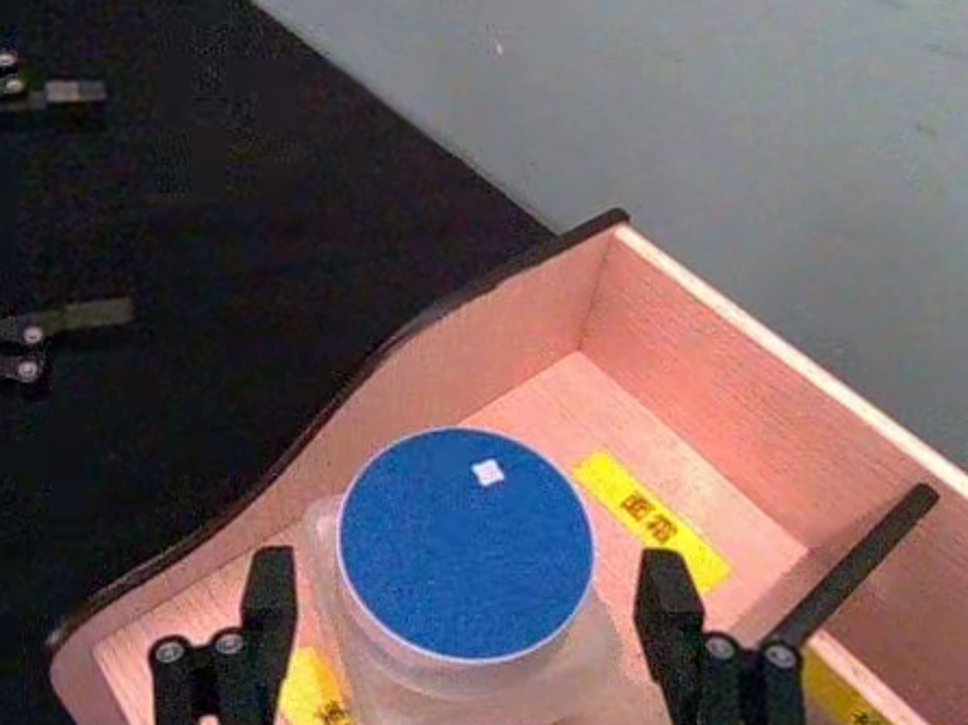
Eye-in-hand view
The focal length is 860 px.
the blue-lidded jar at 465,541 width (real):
49 millimetres.
